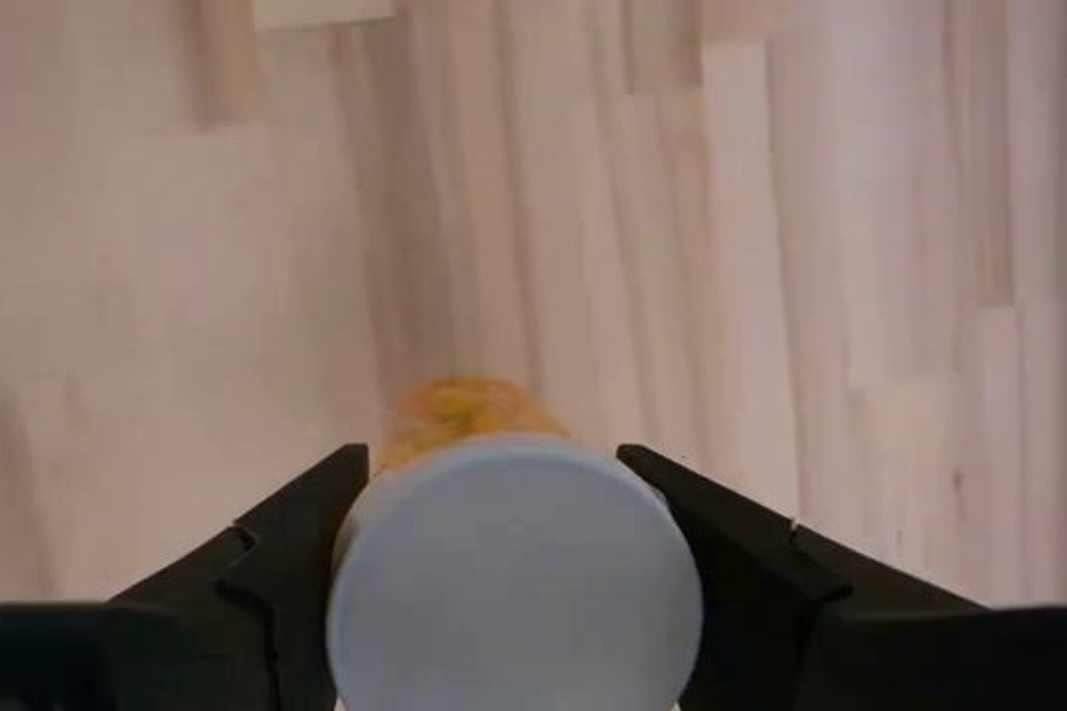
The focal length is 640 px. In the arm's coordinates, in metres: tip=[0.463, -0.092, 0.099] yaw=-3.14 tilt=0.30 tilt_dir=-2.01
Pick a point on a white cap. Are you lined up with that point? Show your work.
White cap: at (508, 579)
Where the gripper would land: (502, 469)
Error right in the picture ≈ -0.007 m
Error up in the picture ≈ -0.004 m
Picture right, in the arm's axes = (cos(yaw), sin(yaw)) = (cos(-3.14), sin(-3.14)) = (-1.000, -0.002)
Picture up, in the arm's axes = (-sin(yaw), cos(yaw)) = (0.002, -1.000)
Move = error right · picture right + error up · picture up = -0.007 · (-1.000, -0.002) + (-0.004) · (0.002, -1.000) = (0.007, 0.004) m
New position = tip + move = (0.463, -0.092) + (0.007, 0.004) = (0.470, -0.088) m
Distance to move = √(0.007² + 0.004²) = 0.008 m
Lined up (within 0.02 m)? 0.008 < 0.02, so yes
